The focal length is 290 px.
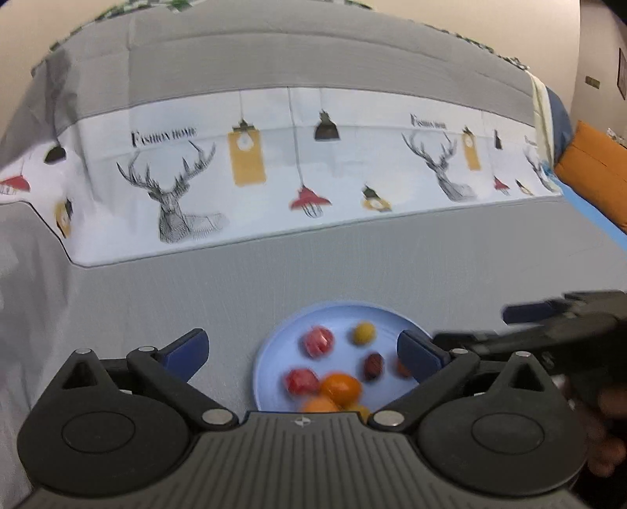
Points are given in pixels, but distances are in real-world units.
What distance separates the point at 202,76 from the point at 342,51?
30.5 centimetres

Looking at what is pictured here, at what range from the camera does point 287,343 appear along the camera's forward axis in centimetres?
30.1

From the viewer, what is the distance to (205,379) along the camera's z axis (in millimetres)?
270

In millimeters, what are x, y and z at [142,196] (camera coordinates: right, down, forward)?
(-297, -120, 468)

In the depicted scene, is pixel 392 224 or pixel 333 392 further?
pixel 392 224

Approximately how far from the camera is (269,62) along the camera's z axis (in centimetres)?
47.9

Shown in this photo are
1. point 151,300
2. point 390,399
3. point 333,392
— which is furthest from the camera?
point 151,300

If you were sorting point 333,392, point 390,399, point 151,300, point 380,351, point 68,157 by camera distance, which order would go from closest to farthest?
point 333,392 → point 390,399 → point 380,351 → point 151,300 → point 68,157

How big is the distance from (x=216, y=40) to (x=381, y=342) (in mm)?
589

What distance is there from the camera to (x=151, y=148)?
0.458 meters

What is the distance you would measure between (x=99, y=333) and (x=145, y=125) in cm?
37.4

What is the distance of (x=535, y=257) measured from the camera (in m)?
0.472

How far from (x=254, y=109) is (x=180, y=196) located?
0.718 feet

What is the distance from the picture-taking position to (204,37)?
0.413 meters

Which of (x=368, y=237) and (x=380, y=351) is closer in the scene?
(x=380, y=351)

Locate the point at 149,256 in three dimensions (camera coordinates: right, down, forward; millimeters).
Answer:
(-245, -9, 415)

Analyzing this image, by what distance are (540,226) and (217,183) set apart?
791 mm

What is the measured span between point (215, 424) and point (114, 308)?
0.357 m

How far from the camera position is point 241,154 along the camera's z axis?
51.4cm

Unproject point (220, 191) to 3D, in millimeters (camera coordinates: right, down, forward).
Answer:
(-152, -128, 503)

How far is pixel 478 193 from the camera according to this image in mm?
670

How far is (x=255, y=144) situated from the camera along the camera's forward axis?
1.702 ft

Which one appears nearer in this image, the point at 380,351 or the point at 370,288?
the point at 380,351
